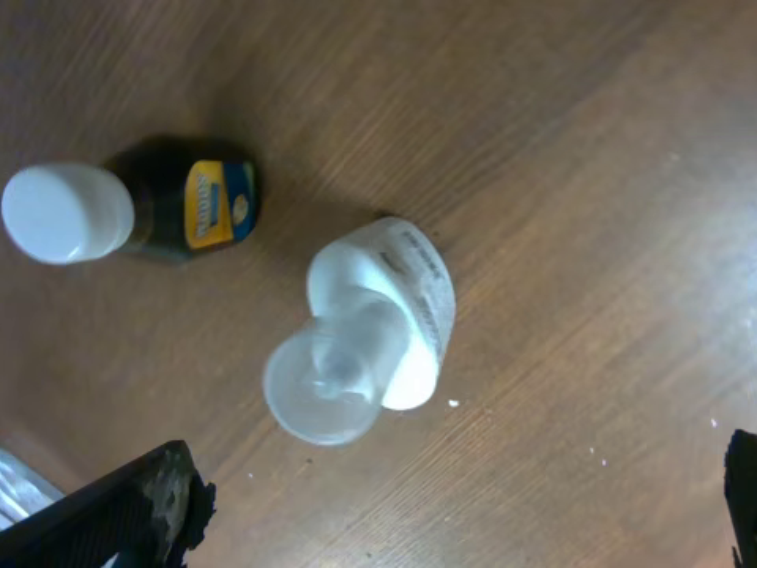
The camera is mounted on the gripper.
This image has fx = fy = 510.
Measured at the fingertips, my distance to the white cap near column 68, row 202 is 13.6 cm.
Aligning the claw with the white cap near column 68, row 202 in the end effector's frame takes 11.1 cm left and 3.0 cm up.
